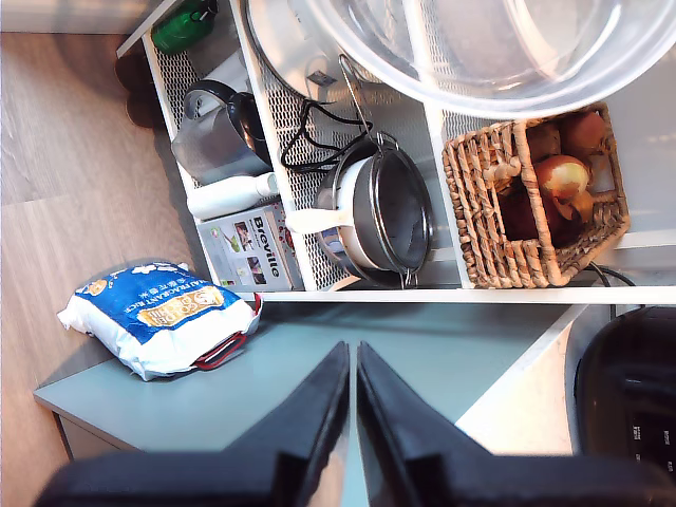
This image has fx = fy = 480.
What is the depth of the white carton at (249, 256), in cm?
100.7
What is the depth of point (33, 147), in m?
1.041
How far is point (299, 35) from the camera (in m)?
0.759
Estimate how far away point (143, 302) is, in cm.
96.5
